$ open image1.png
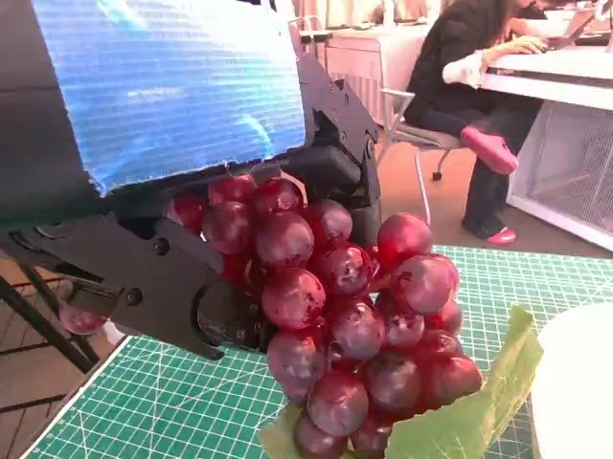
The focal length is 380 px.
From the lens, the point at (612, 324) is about 221 mm away.
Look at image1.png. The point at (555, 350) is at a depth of 207 mm.
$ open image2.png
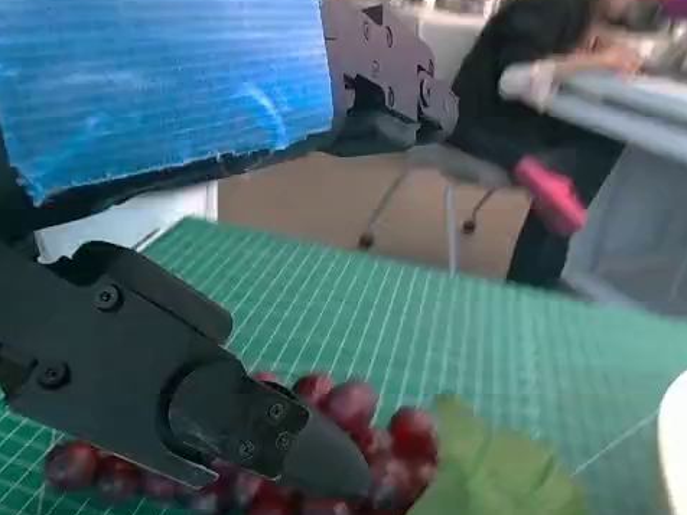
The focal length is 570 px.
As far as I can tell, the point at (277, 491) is 189 mm from the camera.
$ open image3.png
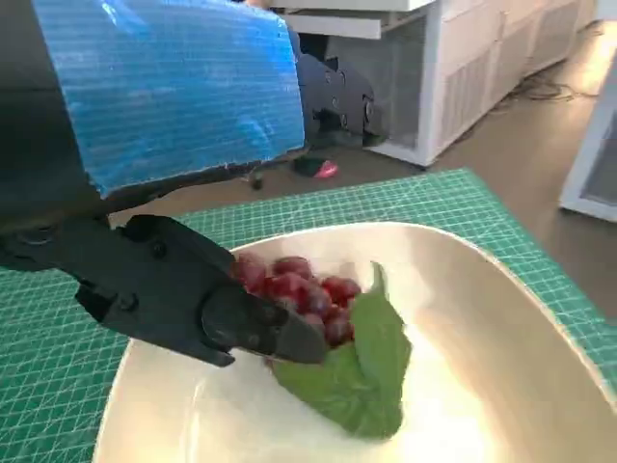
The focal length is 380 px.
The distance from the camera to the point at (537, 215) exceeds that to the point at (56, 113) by 1399 mm.
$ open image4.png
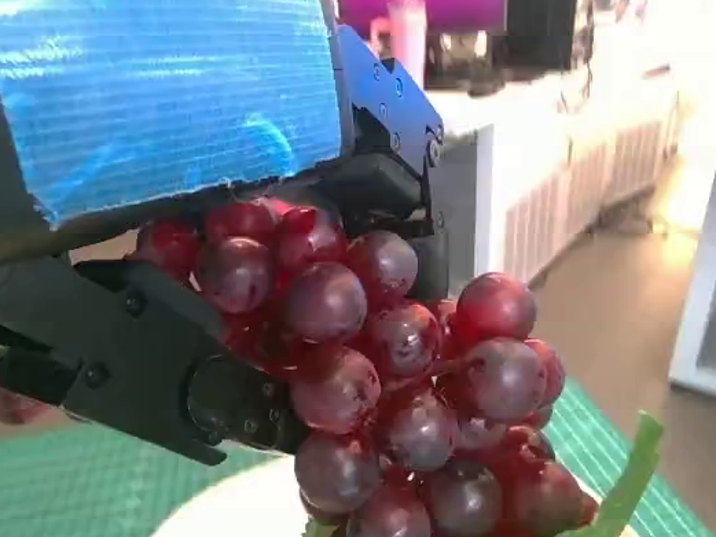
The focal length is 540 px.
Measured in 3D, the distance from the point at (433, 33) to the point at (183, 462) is 1673 mm.
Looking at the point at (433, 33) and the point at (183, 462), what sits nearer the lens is the point at (183, 462).
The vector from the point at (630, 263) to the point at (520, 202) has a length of 736 mm.
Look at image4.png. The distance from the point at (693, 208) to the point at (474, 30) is 1777 mm.
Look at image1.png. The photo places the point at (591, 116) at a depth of 1490 mm.
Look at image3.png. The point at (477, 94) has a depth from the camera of 1898 mm.
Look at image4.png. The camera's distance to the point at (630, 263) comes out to 2256 mm.
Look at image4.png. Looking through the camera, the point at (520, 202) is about 1850 mm away.
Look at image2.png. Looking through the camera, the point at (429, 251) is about 2149 mm away.
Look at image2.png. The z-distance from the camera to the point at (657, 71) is 1630 mm.
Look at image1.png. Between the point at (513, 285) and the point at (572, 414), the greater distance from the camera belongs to the point at (513, 285).
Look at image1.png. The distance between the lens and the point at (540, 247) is 1627 mm.
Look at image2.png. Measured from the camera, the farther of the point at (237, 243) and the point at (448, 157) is the point at (448, 157).
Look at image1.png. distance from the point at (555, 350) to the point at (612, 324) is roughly 46 mm
